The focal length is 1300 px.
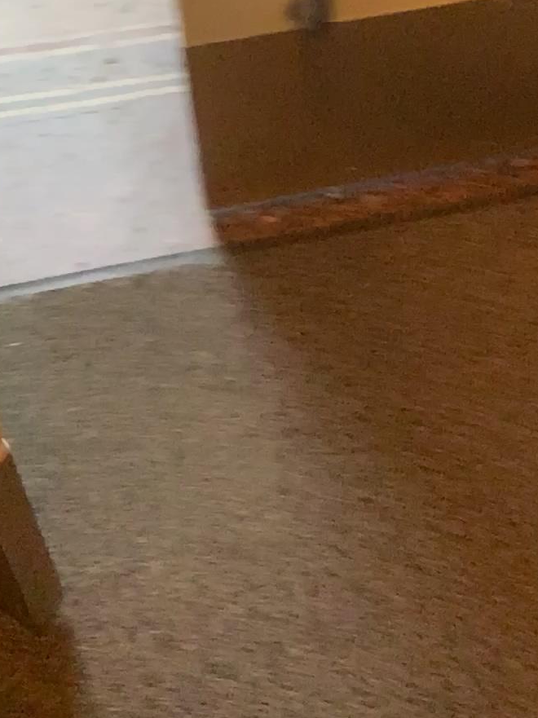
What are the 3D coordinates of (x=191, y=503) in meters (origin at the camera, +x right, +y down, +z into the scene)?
(-0.09, 0.16, 1.56)

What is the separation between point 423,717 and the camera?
1393 millimetres

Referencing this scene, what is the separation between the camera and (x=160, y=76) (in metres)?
2.02

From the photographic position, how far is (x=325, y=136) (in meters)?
1.79

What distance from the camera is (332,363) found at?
5.45ft

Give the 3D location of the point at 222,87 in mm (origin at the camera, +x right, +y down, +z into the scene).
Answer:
(-62, -348, 1658)

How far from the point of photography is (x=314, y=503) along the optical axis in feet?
5.08

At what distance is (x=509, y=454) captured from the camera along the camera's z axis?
5.14ft

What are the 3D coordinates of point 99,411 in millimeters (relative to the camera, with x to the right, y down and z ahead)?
(-205, 62, 1635)

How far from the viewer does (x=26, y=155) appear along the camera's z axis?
6.29 feet

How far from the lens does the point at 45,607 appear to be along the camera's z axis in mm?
1454

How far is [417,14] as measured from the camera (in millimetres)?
1606
